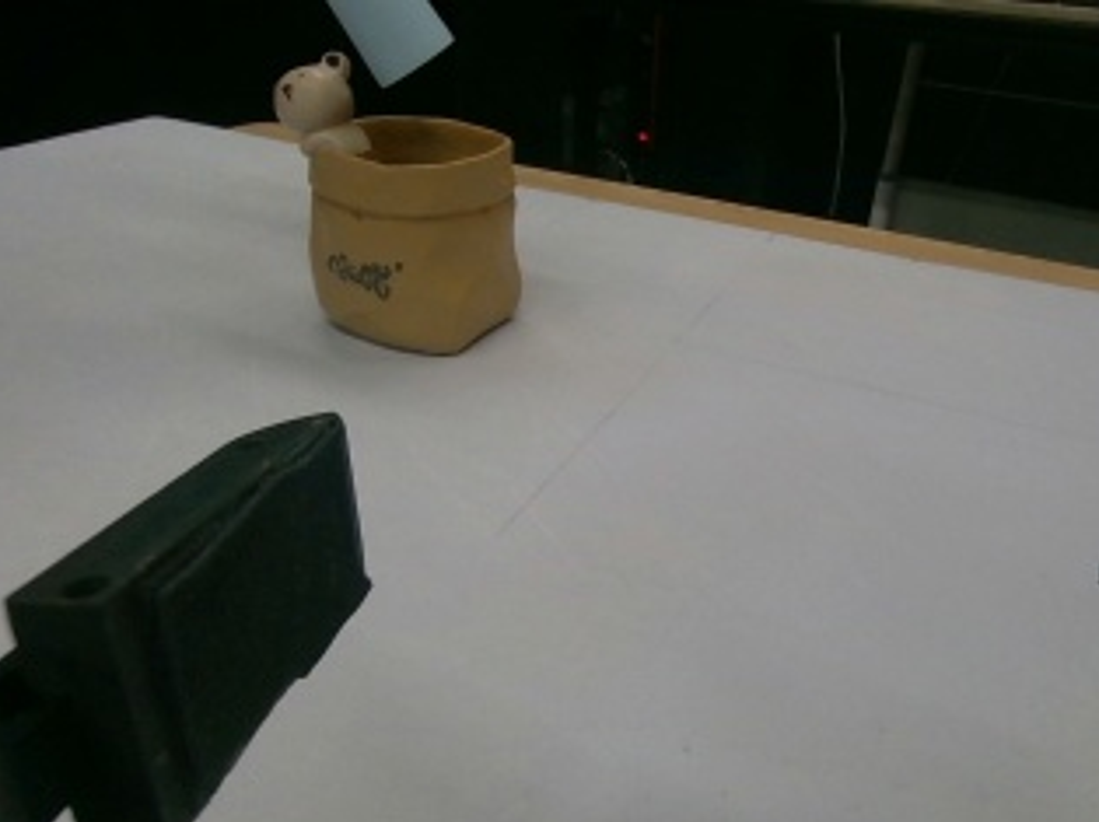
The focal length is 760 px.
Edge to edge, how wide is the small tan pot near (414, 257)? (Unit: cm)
7.6 centimeters
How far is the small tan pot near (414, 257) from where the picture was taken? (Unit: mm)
283 millimeters
